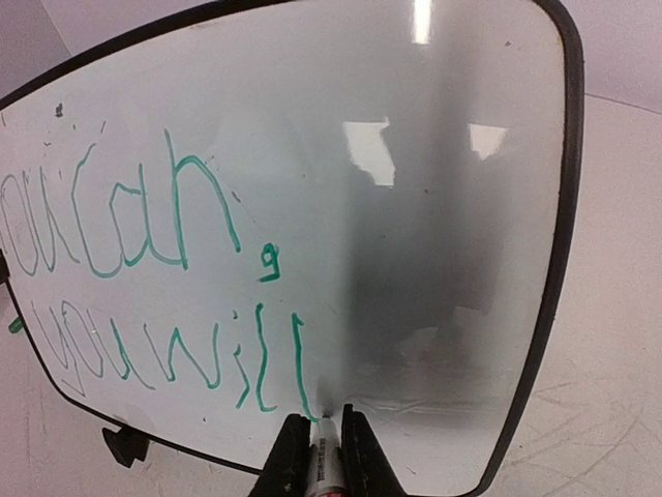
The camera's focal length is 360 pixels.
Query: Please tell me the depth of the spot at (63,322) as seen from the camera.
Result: Around 16.6 cm.
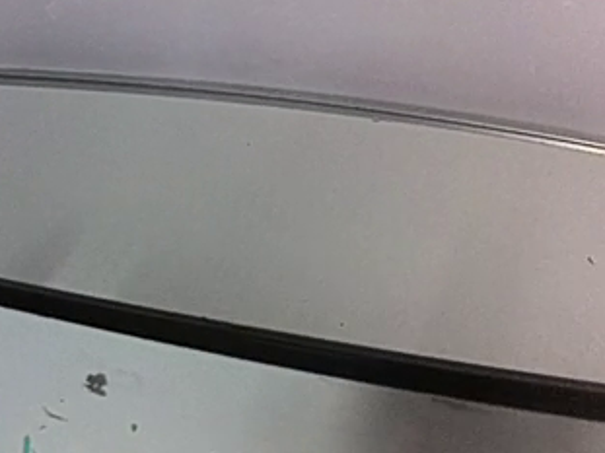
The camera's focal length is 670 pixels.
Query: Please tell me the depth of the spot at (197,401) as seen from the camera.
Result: Around 13.4 cm.
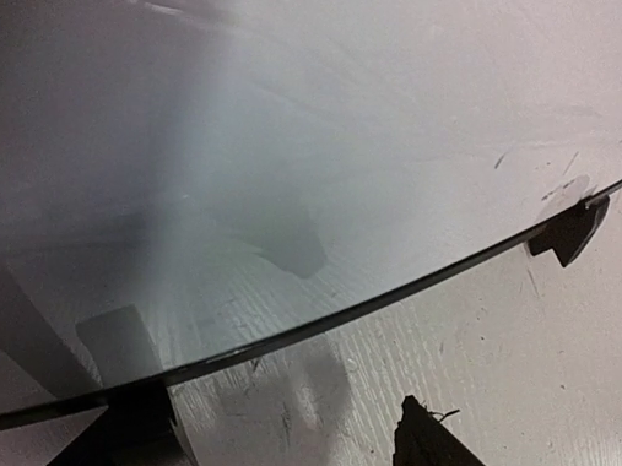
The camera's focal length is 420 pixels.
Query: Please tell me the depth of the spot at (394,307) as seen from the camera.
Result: Around 12.8 cm.
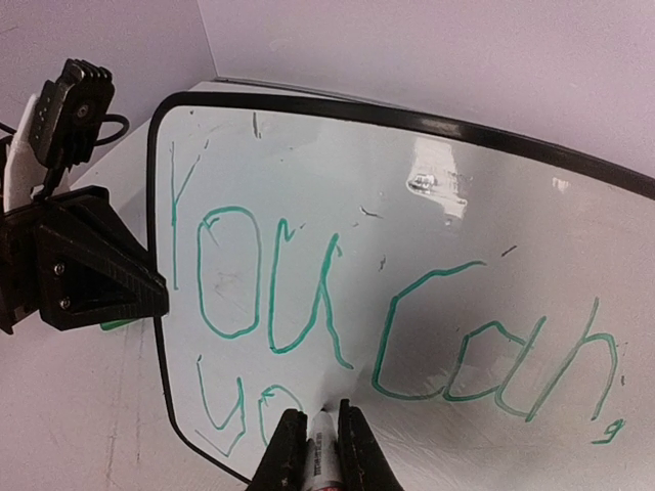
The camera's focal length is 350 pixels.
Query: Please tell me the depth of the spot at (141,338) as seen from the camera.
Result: Around 27.6 cm.
